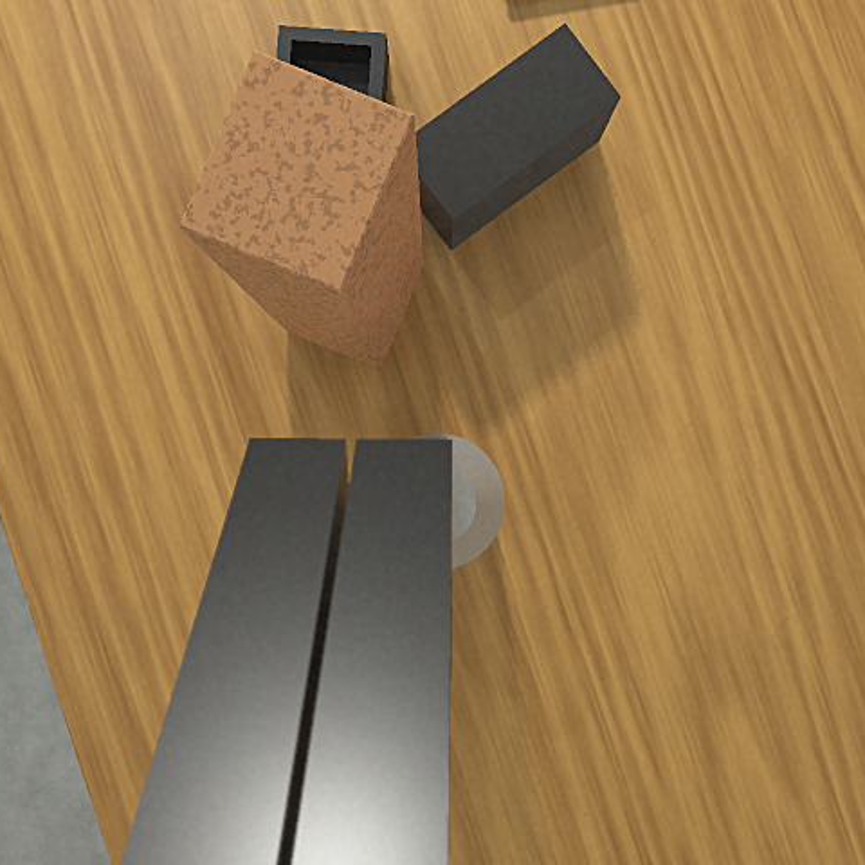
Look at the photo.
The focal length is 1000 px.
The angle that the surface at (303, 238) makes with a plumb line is 90 deg.
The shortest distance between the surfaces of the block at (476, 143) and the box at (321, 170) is 17 mm.
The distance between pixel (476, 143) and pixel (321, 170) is 179 mm.
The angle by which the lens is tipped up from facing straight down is 2 deg.
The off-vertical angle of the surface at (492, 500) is 29 deg.
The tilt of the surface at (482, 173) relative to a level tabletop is 0 deg.
